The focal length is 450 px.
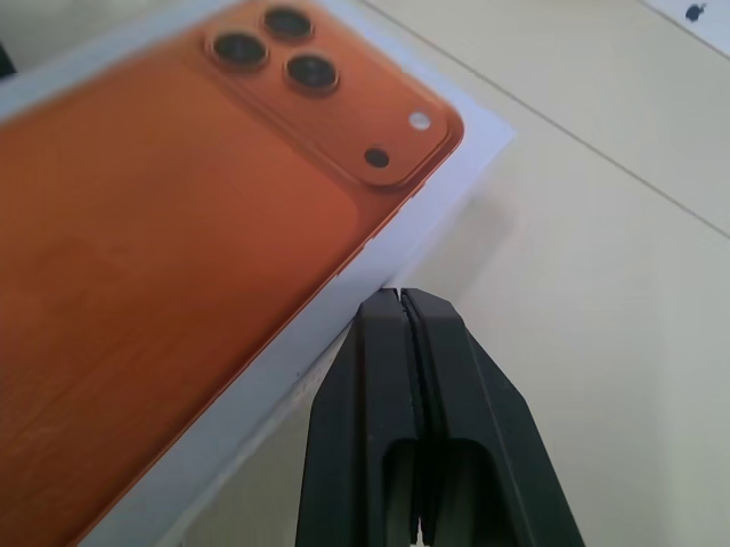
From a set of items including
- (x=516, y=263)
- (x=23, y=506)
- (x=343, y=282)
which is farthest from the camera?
(x=516, y=263)

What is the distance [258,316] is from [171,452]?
0.029 metres

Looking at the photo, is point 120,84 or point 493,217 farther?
point 493,217

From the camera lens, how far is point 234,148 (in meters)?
0.108

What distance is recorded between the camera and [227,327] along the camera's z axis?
0.292 feet

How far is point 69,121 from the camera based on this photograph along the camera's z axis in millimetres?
102

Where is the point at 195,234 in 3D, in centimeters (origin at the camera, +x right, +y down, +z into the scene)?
(-3.5, -0.8, 9.5)

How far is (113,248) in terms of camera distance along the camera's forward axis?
0.090 m

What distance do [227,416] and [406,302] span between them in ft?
0.129

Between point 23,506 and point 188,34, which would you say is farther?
point 188,34

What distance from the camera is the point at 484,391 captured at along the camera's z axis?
0.065 m

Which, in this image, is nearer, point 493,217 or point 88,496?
point 88,496

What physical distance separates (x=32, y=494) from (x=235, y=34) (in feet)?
0.380

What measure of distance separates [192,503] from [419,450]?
40 millimetres

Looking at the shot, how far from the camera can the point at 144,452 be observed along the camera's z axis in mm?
77

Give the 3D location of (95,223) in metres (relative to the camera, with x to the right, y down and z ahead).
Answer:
(-0.054, -0.010, 0.092)

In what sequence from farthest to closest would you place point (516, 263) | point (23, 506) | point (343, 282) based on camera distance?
point (516, 263)
point (343, 282)
point (23, 506)

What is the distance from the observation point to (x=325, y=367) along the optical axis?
9.4cm

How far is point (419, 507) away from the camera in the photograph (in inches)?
2.52

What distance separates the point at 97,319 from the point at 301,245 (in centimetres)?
4.2

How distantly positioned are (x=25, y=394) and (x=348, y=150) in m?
0.084

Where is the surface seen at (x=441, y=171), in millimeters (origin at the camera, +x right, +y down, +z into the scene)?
(22, -27, 117)

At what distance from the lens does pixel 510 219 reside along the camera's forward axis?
187 millimetres
